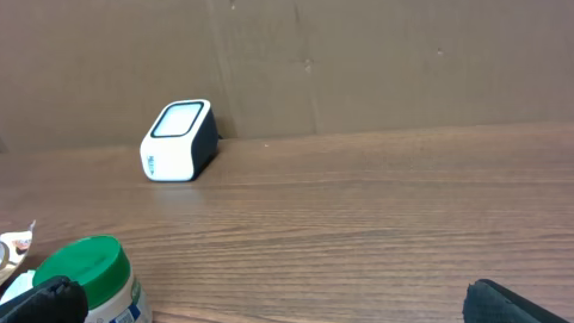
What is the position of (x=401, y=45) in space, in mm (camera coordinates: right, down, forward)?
(165, -167, 557)

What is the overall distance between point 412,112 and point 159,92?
0.448m

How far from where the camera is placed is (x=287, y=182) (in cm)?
52.4

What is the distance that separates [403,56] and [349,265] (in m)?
0.339

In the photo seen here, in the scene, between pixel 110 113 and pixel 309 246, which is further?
pixel 110 113

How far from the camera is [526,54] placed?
1.707 feet

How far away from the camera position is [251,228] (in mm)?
444

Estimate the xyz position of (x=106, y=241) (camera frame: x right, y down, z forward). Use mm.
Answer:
(-148, 66, 315)

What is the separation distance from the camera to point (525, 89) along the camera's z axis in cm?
54.2

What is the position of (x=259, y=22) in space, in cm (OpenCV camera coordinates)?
(-4.2, -21.6, 59.5)

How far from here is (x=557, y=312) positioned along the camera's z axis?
28.3 cm

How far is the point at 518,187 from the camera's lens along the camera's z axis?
423mm

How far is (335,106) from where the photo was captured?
0.626 metres

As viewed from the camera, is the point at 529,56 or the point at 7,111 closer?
the point at 529,56

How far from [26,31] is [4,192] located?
318 millimetres

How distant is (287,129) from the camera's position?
2.201 ft

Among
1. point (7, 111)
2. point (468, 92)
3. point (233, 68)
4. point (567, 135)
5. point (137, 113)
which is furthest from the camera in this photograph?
point (7, 111)

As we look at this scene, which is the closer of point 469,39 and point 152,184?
point 469,39

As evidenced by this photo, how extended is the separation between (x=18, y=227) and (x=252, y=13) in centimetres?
46.3

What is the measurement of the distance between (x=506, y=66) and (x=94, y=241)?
0.547 m

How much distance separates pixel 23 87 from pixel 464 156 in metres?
0.874

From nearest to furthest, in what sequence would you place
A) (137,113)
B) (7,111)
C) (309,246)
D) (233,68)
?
(309,246), (233,68), (137,113), (7,111)

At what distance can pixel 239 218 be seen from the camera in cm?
46.6
